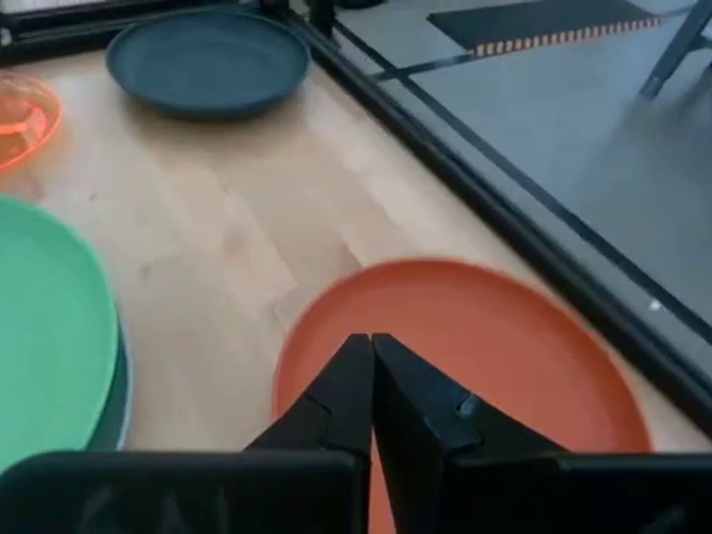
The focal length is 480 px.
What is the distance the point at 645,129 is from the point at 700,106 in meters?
0.419

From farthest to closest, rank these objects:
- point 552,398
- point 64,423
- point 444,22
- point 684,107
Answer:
point 444,22 → point 684,107 → point 552,398 → point 64,423

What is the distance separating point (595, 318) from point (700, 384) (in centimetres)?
6.8

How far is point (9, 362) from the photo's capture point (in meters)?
0.240

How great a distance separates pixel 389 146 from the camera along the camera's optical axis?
1.430ft

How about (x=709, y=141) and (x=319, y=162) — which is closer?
(x=319, y=162)

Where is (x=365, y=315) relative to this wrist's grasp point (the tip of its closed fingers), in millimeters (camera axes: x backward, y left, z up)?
(-190, -3, -11)

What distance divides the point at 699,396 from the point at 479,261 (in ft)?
0.501

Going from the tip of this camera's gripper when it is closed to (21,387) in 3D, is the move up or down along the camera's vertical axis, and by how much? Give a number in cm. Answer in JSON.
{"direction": "down", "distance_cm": 4.2}

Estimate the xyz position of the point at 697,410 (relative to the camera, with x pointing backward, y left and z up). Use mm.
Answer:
(-298, -203, -85)

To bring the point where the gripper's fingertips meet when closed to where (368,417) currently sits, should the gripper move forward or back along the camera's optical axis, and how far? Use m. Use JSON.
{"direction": "back", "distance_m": 0.043}

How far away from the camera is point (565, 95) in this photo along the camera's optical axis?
2237mm

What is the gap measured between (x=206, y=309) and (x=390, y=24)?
2.549 metres

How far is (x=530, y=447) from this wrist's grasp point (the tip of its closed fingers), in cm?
5.3

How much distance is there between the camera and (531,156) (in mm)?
1909

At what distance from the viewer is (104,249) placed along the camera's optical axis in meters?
0.318

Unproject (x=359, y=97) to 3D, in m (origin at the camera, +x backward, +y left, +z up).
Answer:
(-0.473, -0.003, 0.167)

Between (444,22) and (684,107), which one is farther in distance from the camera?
(444,22)

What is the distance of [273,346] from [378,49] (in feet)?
7.529

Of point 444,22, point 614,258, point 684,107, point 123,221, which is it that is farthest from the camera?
point 444,22

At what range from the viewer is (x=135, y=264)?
1.029 ft

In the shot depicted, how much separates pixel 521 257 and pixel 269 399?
215 mm

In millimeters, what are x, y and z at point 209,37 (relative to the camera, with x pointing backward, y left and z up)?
(-494, 154, 241)

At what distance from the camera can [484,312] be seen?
12.39 inches

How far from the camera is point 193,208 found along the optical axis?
354mm

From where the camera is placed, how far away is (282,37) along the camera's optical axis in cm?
49.5

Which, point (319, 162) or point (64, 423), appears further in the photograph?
point (319, 162)
